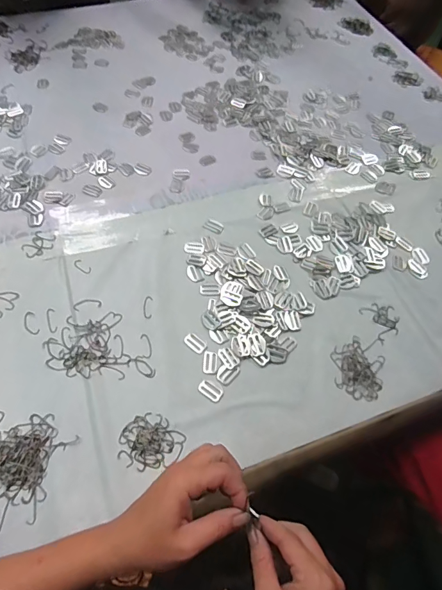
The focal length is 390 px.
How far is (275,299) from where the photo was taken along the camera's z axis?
1.971ft

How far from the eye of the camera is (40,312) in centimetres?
57.1

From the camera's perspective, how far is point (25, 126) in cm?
80.7

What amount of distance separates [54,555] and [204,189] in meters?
0.593

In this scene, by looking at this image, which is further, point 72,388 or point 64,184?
point 64,184

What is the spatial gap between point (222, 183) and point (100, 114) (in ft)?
1.093

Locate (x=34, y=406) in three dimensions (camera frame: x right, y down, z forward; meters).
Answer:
(-0.240, 0.143, 0.500)

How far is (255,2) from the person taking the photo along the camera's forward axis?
1.167 m

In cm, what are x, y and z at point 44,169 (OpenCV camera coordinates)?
(-33.5, -23.8, 73.8)

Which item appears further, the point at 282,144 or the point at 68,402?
the point at 282,144

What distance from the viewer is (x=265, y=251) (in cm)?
65.2

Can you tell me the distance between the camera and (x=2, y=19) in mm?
1031

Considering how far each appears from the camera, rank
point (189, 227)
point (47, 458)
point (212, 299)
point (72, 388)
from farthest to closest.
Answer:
point (189, 227), point (212, 299), point (72, 388), point (47, 458)

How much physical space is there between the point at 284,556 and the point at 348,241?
49.8 centimetres

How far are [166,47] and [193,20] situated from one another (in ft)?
0.536

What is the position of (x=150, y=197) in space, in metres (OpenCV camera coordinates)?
(-0.129, -0.177, 0.708)

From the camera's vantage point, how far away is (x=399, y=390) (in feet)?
1.754

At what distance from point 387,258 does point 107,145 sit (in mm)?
578

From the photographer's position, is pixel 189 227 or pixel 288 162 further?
pixel 288 162

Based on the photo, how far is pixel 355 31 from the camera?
110.2cm

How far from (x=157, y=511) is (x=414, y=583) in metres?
1.156

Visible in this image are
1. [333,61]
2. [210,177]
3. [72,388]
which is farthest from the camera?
[333,61]

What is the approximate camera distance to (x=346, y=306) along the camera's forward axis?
60.7 centimetres
